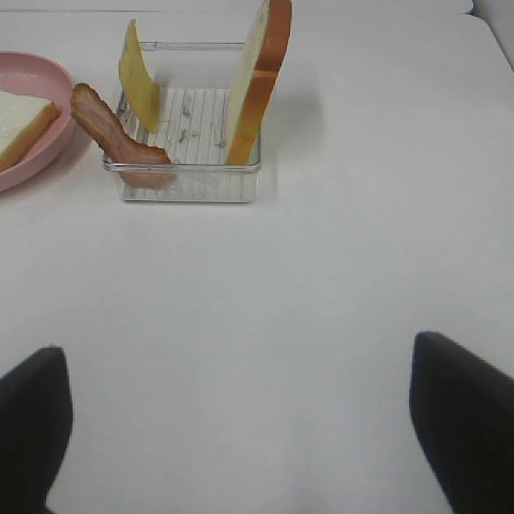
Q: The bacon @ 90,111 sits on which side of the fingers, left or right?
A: Left
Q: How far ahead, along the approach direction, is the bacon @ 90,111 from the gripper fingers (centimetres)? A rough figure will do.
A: 34 centimetres
